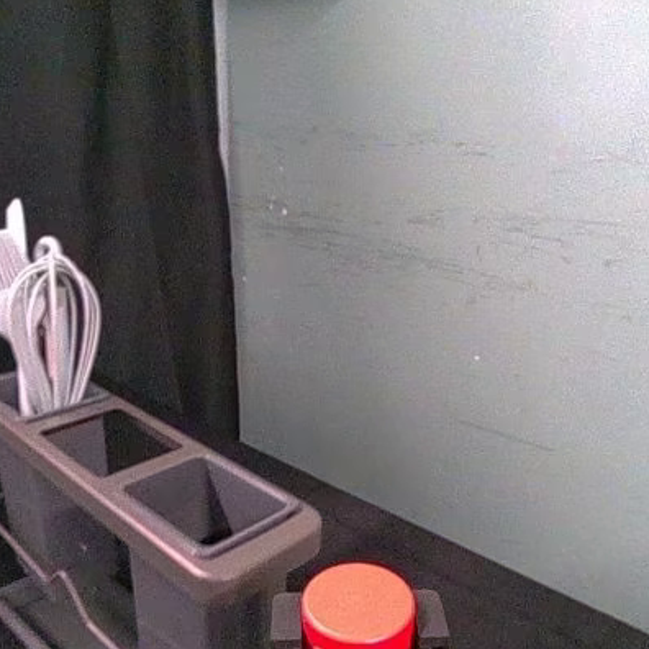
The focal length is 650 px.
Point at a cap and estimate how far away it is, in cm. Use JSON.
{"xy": [358, 626], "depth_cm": 13.7}
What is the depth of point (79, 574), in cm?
38.3
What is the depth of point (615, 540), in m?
0.740
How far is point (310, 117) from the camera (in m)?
0.850
